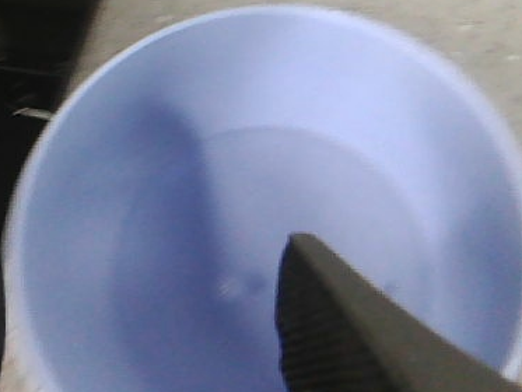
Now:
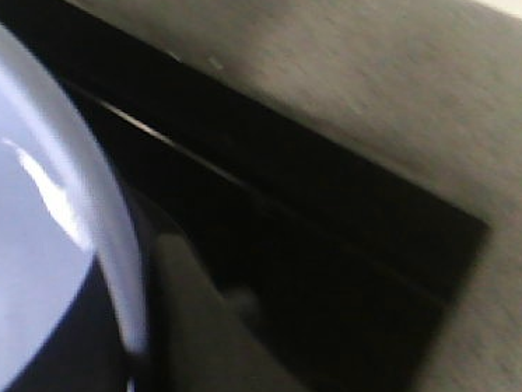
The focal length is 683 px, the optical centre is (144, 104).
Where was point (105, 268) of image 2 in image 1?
on the gripper
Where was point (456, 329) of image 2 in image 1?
out of view
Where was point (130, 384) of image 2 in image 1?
on the gripper
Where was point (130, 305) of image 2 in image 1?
on the gripper
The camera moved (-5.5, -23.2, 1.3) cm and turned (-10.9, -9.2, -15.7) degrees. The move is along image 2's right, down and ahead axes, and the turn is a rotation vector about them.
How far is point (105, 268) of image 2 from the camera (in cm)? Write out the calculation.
Match in image 1: it moves with the camera, so can't triangulate
Depth by eye ≈ 10.1 cm
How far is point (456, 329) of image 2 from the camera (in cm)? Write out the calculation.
Match in image 1: out of view, so can't triangulate
Depth by eye ≈ 31.4 cm
